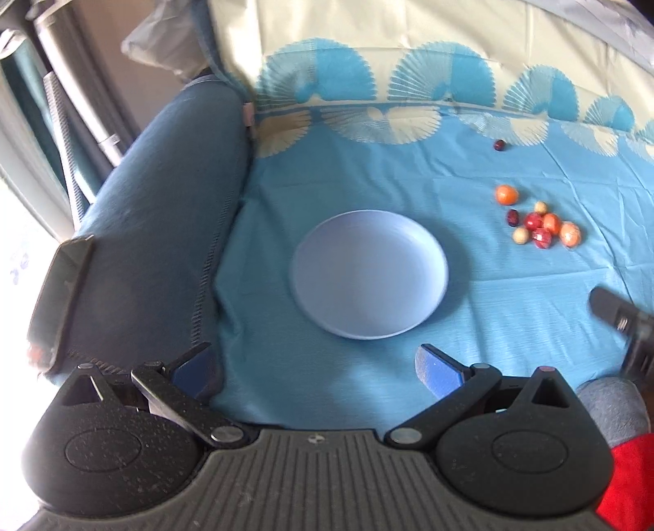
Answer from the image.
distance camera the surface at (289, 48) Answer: 0.510 meters from the camera.
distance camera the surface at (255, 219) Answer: 0.487 meters from the camera.
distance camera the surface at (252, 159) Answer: 0.605 meters from the camera.
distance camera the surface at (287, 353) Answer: 0.350 meters from the camera.
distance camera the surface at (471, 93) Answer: 0.555 meters from the camera.
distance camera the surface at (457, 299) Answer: 0.360 meters from the camera.
